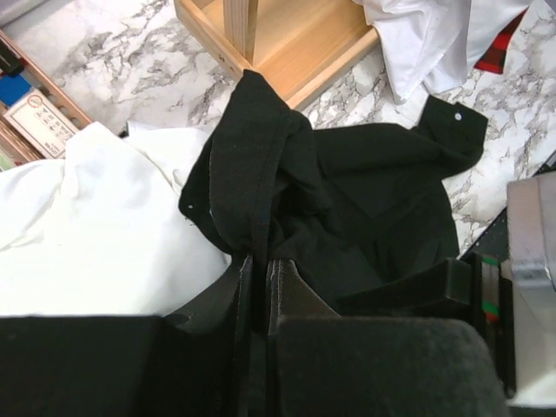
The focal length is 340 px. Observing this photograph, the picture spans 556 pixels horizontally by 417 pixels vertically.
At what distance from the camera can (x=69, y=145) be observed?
29.6cm

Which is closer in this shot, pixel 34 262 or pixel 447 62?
pixel 34 262

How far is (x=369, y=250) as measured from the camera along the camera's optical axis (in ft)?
1.69

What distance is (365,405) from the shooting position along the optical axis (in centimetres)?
2.8

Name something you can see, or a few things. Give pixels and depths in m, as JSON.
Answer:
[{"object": "white button", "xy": [458, 115], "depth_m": 0.586}, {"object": "black cloth", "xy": [261, 174], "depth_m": 0.149}]

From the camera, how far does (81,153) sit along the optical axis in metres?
0.30

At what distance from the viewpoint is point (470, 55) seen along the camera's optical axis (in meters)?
0.54

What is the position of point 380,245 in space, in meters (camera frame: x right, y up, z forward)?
(0.150, -0.048, 0.512)

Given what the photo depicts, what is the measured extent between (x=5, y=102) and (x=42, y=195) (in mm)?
256

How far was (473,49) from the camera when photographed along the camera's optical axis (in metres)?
0.53

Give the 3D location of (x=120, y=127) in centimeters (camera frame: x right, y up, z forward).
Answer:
(-23.7, 12.7, 49.9)

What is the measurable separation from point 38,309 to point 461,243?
0.58 metres

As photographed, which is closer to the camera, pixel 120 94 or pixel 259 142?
pixel 259 142

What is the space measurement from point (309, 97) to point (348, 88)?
90 mm

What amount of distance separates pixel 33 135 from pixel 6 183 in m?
0.20

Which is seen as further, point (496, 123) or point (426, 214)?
point (496, 123)

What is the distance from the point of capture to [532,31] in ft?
2.09

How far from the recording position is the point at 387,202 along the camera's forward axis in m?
0.53
